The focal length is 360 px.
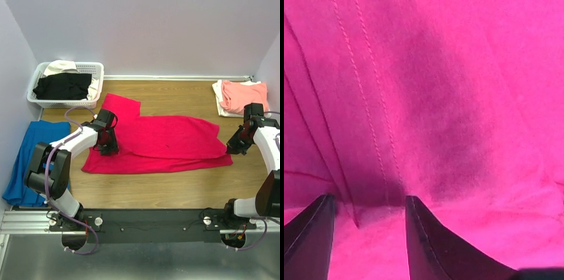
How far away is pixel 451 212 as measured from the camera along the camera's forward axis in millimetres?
176

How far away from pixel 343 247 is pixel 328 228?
49 millimetres

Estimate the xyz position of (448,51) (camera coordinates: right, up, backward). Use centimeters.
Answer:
(0.8, 3.1, -13.2)

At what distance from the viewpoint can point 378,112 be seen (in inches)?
5.45

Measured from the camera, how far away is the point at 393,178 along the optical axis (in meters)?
0.155

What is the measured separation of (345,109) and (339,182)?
3.4cm

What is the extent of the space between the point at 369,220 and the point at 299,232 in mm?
70

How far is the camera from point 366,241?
0.576 ft

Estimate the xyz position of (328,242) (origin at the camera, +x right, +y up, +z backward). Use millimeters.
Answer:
(-36, -39, -133)

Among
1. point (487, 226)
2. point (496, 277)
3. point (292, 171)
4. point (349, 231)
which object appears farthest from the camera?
point (487, 226)

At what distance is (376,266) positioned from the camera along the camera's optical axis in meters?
0.191

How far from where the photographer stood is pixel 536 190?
17.1 centimetres

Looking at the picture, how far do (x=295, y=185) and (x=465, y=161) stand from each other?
2.81 inches

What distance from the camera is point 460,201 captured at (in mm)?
164

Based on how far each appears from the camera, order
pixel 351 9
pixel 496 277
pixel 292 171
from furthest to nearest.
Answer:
pixel 292 171 → pixel 351 9 → pixel 496 277

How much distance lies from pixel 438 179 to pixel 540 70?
0.198 ft

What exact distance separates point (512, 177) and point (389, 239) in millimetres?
68

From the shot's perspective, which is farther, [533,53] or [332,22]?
[533,53]

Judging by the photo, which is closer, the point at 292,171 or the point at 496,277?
the point at 496,277

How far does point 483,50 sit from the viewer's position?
13.8cm

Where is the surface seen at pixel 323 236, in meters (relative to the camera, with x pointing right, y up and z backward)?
(-0.034, -0.032, -0.117)

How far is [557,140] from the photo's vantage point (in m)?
0.177

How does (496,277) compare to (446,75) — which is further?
(446,75)
